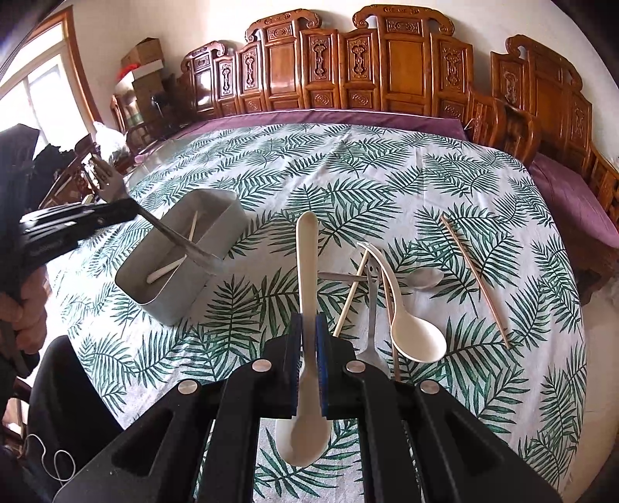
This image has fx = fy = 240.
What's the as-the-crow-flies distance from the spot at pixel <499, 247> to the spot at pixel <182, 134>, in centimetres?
approx. 185.1 centimetres
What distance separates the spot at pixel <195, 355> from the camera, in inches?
approx. 9.2 inches
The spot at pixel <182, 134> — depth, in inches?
approx. 53.8 inches
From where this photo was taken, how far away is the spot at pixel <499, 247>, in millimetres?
approx. 261 millimetres
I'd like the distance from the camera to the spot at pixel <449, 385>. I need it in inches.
approx. 6.8 inches
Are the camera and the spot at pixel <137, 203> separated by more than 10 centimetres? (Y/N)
Y
